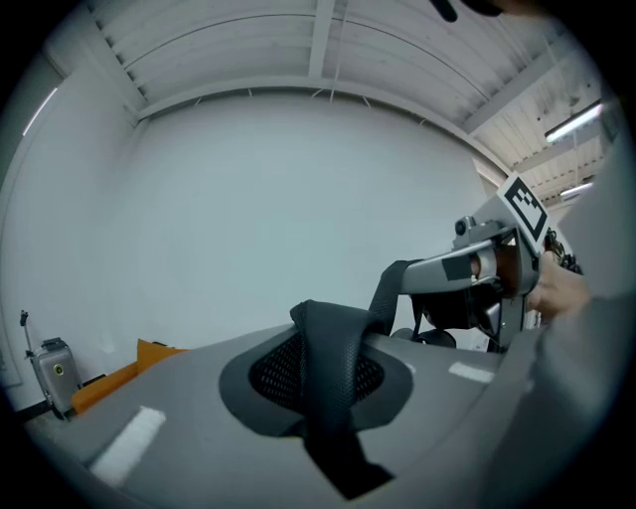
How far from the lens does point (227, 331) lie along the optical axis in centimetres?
72.5

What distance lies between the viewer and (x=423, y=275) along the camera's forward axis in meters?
0.108

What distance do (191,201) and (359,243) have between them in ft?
3.718

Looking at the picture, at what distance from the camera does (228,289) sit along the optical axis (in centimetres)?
76.4

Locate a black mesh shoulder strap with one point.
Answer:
[333,363]

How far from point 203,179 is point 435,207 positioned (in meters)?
1.797

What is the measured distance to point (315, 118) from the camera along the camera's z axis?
1.012 meters

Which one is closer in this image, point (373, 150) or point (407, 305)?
point (407, 305)

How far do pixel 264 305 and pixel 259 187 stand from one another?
72.1 cm

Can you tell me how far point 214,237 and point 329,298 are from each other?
775 mm

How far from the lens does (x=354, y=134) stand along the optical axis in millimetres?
1036

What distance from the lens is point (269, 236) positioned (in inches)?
33.23

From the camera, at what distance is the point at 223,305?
0.745 meters

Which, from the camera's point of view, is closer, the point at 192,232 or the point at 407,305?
the point at 192,232

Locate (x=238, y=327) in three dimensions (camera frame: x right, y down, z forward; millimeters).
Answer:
(-455, 420, 741)

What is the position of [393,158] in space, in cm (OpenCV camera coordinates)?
(62.1, -79.3, 105.4)

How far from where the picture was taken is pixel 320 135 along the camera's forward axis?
99.0cm

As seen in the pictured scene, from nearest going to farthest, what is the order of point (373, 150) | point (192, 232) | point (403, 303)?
1. point (192, 232)
2. point (403, 303)
3. point (373, 150)
